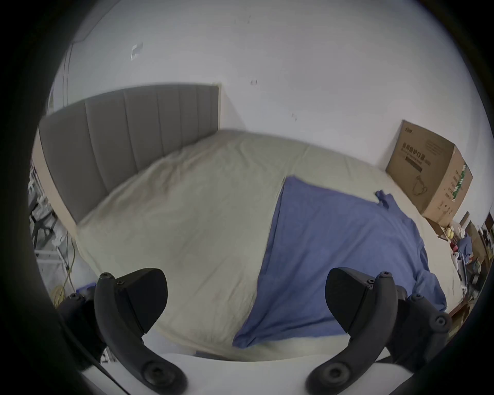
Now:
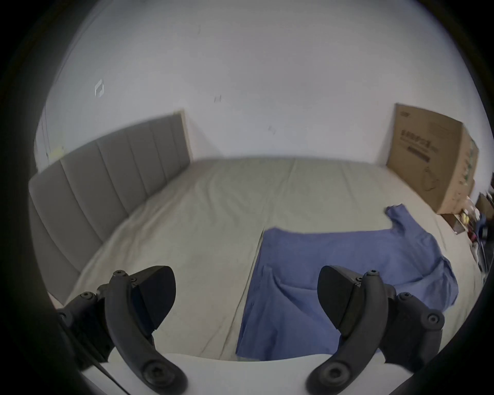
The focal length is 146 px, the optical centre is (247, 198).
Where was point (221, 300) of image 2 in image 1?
[258, 212]
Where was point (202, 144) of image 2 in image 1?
[231, 117]
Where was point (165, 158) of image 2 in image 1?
[201, 120]
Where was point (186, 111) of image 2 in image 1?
[223, 85]
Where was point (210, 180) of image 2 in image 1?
[239, 145]
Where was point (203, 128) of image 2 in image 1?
[235, 103]
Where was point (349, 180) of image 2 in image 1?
[349, 168]
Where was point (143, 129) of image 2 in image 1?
[191, 91]
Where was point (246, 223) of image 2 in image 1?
[273, 174]
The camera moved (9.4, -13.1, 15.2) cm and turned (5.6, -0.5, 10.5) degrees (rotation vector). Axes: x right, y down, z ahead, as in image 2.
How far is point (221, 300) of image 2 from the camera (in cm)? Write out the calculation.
Same point in image 1: (258, 212)
Lens distortion: too large to triangulate
Estimated depth: about 23.7 cm
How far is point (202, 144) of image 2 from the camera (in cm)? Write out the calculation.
Same point in image 1: (231, 117)
Lens distortion: too large to triangulate
Estimated depth: about 96.1 cm
